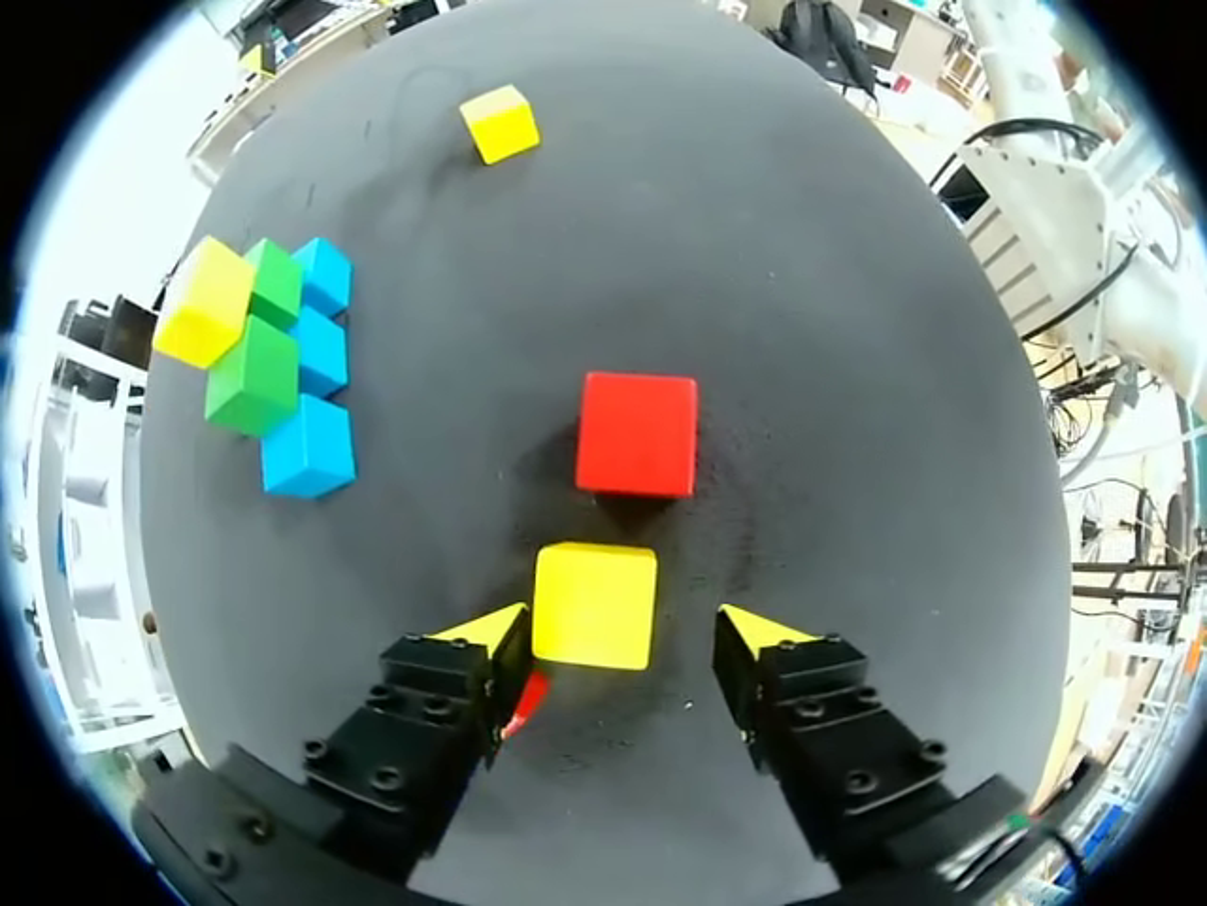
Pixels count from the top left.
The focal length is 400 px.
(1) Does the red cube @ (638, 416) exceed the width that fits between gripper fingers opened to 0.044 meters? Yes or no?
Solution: no
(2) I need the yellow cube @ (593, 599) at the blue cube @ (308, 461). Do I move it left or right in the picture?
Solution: left
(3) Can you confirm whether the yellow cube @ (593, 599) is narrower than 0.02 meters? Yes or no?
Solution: no
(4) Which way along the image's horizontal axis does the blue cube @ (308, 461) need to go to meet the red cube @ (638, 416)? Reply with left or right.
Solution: right
